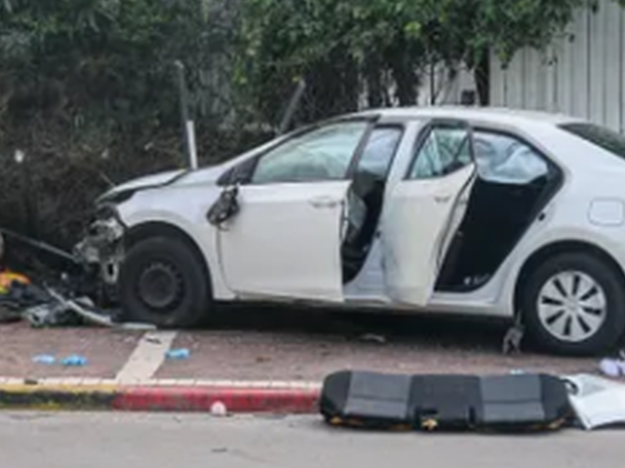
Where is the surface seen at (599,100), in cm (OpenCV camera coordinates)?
(240, -111, 1378)

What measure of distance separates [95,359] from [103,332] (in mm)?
972

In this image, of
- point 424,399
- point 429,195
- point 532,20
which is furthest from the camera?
point 532,20

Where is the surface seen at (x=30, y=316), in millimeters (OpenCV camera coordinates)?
(-1961, 566, 11926)

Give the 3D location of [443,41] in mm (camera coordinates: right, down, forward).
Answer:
(1053, -1552, 13364)

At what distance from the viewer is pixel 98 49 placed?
14.0 metres

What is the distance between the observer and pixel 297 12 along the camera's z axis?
13.3 metres

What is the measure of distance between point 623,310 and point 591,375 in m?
0.57

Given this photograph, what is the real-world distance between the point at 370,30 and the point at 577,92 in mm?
2034

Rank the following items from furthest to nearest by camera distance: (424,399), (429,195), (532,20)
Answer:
1. (532,20)
2. (429,195)
3. (424,399)

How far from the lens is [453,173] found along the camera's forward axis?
10.4m

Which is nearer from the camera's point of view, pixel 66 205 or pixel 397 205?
pixel 397 205

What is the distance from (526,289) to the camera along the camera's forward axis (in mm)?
10401

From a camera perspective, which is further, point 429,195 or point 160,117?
point 160,117

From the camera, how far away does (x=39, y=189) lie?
43.9 ft

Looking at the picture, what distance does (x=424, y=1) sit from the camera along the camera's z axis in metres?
12.5

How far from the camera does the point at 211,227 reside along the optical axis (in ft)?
36.4

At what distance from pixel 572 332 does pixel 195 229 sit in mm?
2609

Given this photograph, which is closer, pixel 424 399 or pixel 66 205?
pixel 424 399

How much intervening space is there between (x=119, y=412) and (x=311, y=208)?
1.98 m

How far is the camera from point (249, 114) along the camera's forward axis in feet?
46.4

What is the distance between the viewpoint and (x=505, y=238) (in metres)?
10.5

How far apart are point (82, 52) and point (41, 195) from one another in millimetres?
1331
